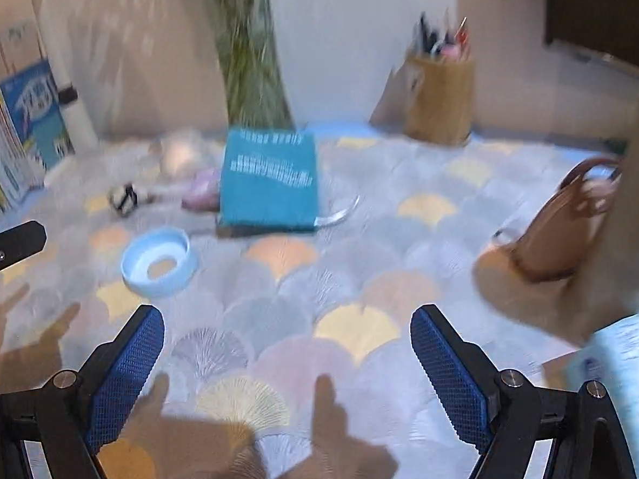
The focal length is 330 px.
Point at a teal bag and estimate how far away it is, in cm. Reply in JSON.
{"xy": [270, 169], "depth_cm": 30.1}
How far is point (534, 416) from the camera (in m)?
0.049
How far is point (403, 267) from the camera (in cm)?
24.7
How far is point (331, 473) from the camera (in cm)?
13.9
